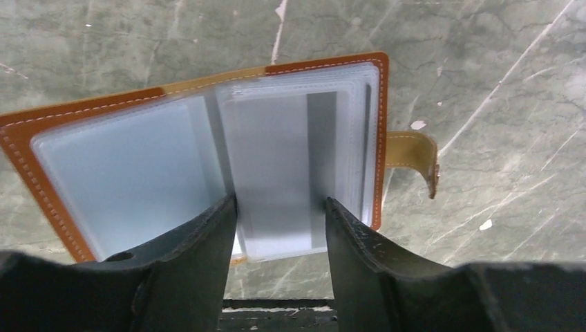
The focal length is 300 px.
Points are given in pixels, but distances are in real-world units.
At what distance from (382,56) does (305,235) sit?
0.097 meters

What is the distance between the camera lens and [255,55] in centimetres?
12.9

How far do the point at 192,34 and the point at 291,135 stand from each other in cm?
5.8

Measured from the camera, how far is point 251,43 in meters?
0.127

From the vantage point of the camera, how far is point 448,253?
21.7cm

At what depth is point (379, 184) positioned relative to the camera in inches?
6.26

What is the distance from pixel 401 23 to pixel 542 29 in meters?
0.079

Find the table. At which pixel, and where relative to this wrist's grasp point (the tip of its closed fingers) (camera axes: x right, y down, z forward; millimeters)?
(497,83), offset (117, -63, 10)

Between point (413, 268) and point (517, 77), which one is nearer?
point (413, 268)

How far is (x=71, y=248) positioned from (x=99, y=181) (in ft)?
0.125

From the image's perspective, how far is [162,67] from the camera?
0.124 metres

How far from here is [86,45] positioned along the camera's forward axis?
115 mm

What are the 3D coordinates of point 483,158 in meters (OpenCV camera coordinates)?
(0.117, -0.006, 0.182)

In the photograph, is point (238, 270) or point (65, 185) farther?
point (238, 270)

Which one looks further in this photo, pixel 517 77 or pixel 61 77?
pixel 517 77

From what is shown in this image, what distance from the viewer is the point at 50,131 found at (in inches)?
4.44

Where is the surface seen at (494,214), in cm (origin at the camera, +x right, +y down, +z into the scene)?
(14.2, 3.3, 20.7)

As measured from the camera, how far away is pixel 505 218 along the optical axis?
0.211m
